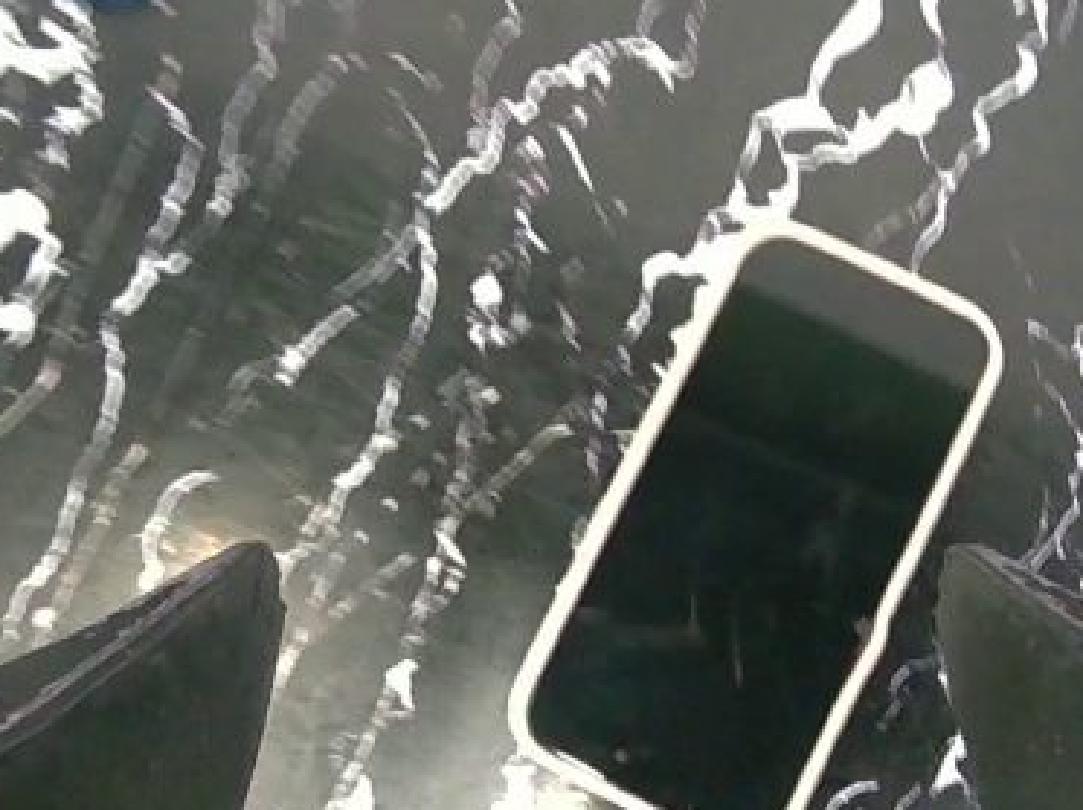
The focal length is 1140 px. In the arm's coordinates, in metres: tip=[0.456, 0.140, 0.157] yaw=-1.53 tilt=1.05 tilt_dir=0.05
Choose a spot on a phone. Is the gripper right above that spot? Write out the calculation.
Phone: at (762, 541)
Spot straight below the gripper: (623, 600)
Gap right in the picture ≈ 0.035 m
Gap up in the picture ≈ 0.015 m
Picture right, in the arm's axes = (cos(yaw), sin(yaw)) = (cos(-1.53), sin(-1.53)) = (0.041, -0.999)
Picture up, in the arm's axes = (-sin(yaw), cos(yaw)) = (0.999, 0.041)
Move = gap right * picture right + gap up * picture up = 0.035 * (0.041, -0.999) + 0.015 * (0.999, 0.041) = (0.016, -0.034) m
New position = tip + move = (0.456, 0.140) + (0.016, -0.034) = (0.472, 0.106) m
Length of the move = sqrt(0.016^2 + (-0.034)^2) = 0.038 m
Lined up (within 0.02 m)? 0.038 >= 0.02, so no
